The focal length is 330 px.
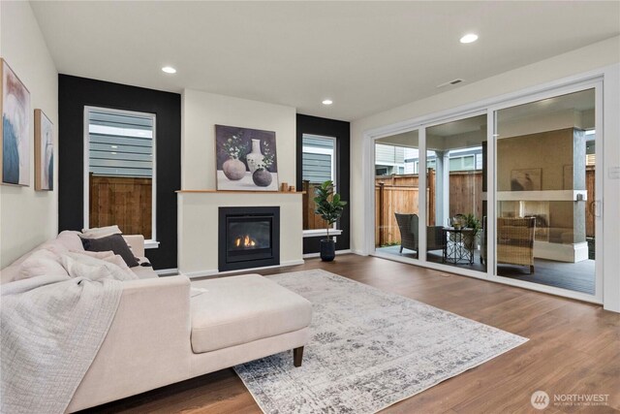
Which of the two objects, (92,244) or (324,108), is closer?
(92,244)

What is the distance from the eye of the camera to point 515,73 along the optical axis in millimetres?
3982

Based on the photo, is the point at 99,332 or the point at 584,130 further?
the point at 584,130

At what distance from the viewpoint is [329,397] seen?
6.00 feet

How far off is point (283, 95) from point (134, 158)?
2.39 m

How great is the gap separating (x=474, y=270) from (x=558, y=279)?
1017 millimetres

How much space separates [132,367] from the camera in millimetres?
1593

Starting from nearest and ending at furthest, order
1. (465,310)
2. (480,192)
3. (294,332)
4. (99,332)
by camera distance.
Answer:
1. (99,332)
2. (294,332)
3. (465,310)
4. (480,192)

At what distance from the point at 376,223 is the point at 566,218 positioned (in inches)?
126

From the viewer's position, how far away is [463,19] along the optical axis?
2.89m

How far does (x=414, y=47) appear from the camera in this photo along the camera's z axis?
3424mm

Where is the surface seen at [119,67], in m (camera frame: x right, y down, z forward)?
(-2.28, -1.67, 3.92)

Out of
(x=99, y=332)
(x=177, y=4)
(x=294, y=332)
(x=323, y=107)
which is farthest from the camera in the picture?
(x=323, y=107)

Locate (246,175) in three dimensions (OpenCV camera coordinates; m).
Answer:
(-1.00, -0.50, 5.14)

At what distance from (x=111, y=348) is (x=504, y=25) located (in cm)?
385

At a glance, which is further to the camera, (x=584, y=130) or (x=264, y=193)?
(x=264, y=193)

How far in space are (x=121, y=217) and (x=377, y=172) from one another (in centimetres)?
441

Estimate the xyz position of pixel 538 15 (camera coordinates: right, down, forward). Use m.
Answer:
(1.98, -1.65, 2.83)

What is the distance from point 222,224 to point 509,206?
397 cm

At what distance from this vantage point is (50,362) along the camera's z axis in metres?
1.39

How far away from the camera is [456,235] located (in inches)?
195

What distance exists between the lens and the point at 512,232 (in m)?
4.20

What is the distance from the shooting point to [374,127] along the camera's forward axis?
6.13 metres
